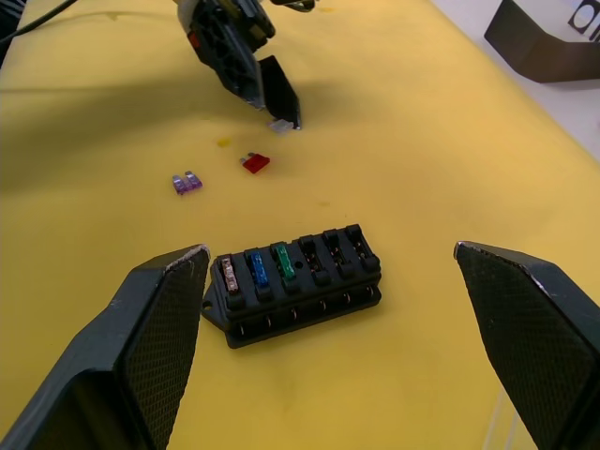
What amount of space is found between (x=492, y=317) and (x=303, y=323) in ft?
0.44

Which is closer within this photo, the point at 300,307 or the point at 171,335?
the point at 171,335

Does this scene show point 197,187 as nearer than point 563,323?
No

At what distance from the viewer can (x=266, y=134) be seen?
31.8 cm

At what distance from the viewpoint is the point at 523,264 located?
7.6 cm

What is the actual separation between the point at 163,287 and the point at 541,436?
0.257ft

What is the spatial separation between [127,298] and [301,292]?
5.62 inches

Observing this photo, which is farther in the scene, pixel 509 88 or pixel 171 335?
pixel 509 88

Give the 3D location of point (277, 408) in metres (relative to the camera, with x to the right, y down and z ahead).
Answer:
(-0.011, 0.096, 0.190)

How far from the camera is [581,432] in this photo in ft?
0.20

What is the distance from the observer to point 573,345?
0.201ft

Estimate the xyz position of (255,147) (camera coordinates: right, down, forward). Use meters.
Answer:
(-0.036, -0.063, 0.307)

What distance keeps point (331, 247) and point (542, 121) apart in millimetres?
299

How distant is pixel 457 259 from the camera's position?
107 millimetres

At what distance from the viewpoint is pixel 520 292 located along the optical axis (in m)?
0.07

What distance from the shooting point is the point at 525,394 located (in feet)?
0.24

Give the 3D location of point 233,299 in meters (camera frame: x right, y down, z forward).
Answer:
(-0.034, 0.040, 0.191)

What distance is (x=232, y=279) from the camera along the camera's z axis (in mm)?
195

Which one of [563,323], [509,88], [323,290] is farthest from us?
[509,88]

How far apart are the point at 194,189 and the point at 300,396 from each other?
16.2 cm

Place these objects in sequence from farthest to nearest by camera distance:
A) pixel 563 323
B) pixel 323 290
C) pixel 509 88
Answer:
pixel 509 88
pixel 323 290
pixel 563 323

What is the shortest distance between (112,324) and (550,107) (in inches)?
18.40

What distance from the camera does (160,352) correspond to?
2.74 inches
